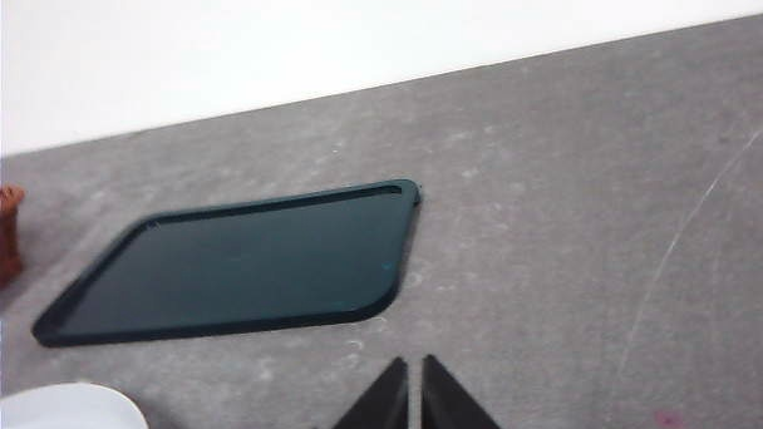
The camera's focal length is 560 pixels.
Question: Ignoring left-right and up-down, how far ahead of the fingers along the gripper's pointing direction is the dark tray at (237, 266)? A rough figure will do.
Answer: 28 cm

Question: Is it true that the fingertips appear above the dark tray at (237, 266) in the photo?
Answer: no

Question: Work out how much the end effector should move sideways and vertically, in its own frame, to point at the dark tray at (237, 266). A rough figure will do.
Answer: left by 13 cm, down by 10 cm

